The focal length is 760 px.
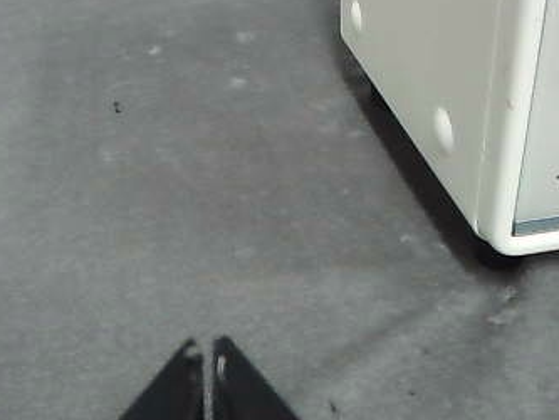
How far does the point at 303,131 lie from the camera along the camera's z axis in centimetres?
42.3

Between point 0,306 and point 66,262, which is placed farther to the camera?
point 66,262

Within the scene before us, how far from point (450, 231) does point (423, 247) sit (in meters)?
0.017

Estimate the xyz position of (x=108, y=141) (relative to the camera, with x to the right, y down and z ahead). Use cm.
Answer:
(-9.7, -3.9, 42.5)

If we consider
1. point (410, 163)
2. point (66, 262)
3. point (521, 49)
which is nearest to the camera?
point (521, 49)

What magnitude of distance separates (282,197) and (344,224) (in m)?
0.037

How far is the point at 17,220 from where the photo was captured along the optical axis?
365 mm

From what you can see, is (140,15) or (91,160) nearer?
(91,160)

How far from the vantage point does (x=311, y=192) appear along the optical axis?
1.229 ft

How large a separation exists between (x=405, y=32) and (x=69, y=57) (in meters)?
0.283

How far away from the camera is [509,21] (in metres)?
0.237

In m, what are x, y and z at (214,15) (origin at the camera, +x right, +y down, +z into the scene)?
(-0.050, -0.148, 0.573)

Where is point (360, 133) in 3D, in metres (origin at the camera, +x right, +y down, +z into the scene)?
(0.044, -0.042, 0.418)

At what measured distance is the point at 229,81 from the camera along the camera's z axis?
1.579 feet

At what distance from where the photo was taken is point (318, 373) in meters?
0.279

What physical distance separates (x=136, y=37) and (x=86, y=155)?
0.165 metres

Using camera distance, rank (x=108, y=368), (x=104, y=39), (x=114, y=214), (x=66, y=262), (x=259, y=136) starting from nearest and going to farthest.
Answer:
(x=108, y=368) → (x=66, y=262) → (x=114, y=214) → (x=259, y=136) → (x=104, y=39)

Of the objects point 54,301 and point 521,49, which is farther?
point 54,301

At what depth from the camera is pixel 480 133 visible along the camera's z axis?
27.1 centimetres

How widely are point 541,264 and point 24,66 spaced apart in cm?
36.5

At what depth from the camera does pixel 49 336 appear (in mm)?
299

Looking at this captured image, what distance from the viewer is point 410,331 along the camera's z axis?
0.294 m

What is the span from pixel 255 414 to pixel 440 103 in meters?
0.230
